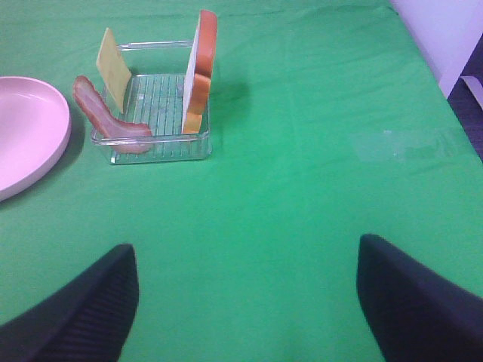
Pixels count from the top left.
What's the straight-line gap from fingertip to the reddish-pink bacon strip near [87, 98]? Distance is 14.3 in.
